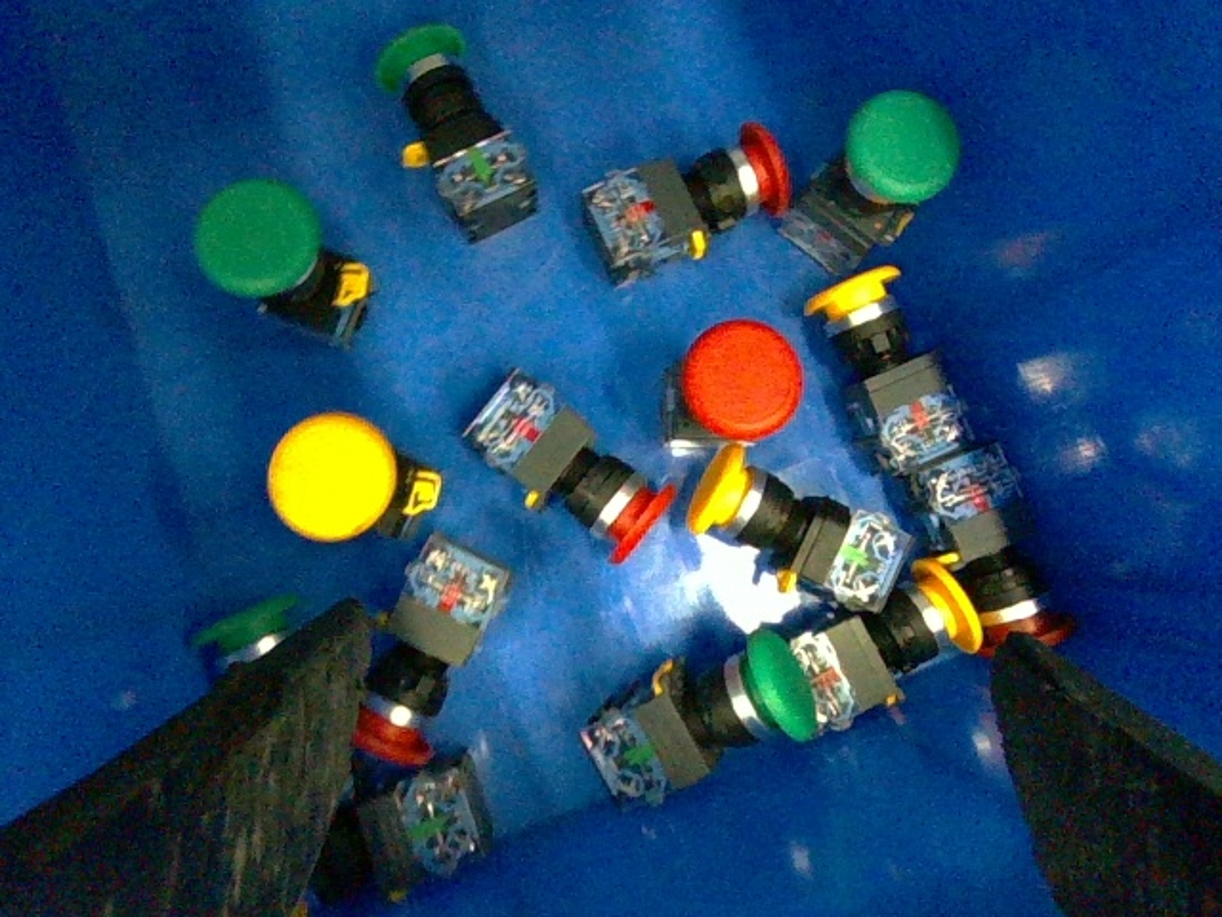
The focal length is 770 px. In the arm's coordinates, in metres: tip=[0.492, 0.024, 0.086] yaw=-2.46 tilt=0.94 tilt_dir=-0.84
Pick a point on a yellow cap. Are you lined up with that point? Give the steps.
Yellow cap: at (327, 478)
Spot straight below the gripper: (655, 733)
Gap right in the picture ≈ -0.099 m
Gap up in the picture ≈ 0.066 m
Picture right, in the arm's axes = (cos(yaw), sin(yaw)) = (cos(-2.46), sin(-2.46)) = (-0.777, -0.630)
Picture up, in the arm's axes = (-sin(yaw), cos(yaw)) = (0.630, -0.777)
Move = gap right × picture right + gap up × picture up = -0.099 × (-0.777, -0.630) + 0.066 × (0.630, -0.777) = (0.119, 0.011) m
Target = tip + move = (0.492, 0.024) + (0.119, 0.011) = (0.611, 0.035) m
Length of the move = √(0.119² + 0.011²) = 0.120 m
Lined up (within 0.02 m)? 0.120 ≥ 0.02, so no
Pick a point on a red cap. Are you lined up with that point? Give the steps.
Red cap: at (747, 379)
Spot straight below the gripper: (655, 733)
Gap right in the picture ≈ 0.028 m
Gap up in the picture ≈ 0.100 m
Picture right, in the arm's axes = (cos(yaw), sin(yaw)) = (cos(-2.46), sin(-2.46)) = (-0.777, -0.630)
Picture up, in the arm's axes = (-sin(yaw), cos(yaw)) = (0.630, -0.777)
Move = gap right × picture right + gap up × picture up = 0.028 × (-0.777, -0.630) + 0.100 × (0.630, -0.777) = (0.041, -0.095) m
Target = tip + move = (0.492, 0.024) + (0.041, -0.095) = (0.533, -0.071) m
Length of the move = √(0.041² + (-0.095)²) = 0.103 m
Lined up (within 0.02 m)? 0.103 ≥ 0.02, so no
